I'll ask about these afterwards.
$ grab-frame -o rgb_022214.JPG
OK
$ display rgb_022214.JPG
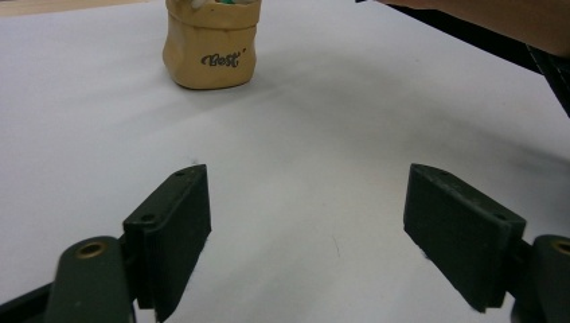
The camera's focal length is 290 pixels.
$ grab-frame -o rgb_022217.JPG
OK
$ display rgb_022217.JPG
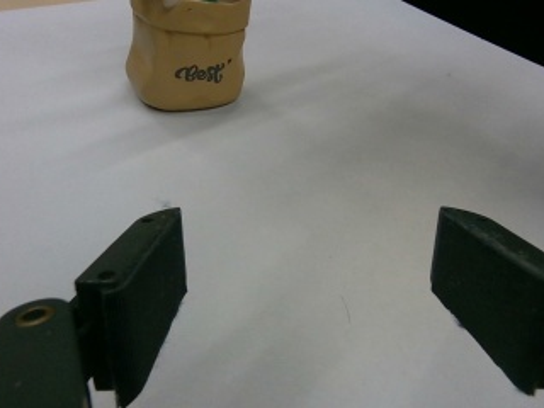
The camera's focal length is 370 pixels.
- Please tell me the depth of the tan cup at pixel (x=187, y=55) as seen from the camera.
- 23.3 centimeters
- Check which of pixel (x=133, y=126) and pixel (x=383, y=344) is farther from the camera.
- Pixel (x=133, y=126)
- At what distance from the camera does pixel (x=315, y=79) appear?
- 33.5 centimeters
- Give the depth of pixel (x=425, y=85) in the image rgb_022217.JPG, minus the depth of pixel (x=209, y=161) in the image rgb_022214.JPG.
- 15.5 centimeters
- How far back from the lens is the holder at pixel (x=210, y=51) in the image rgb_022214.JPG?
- 23.6 centimeters
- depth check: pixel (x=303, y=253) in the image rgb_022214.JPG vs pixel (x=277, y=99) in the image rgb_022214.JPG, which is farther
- Pixel (x=277, y=99) in the image rgb_022214.JPG
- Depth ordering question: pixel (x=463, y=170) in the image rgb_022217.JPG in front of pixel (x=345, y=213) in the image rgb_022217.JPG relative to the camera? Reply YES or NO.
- NO
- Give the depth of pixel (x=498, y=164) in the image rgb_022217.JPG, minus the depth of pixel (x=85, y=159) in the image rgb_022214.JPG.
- 9.8 centimeters
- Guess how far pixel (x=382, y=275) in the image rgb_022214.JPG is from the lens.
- 17.2 centimeters
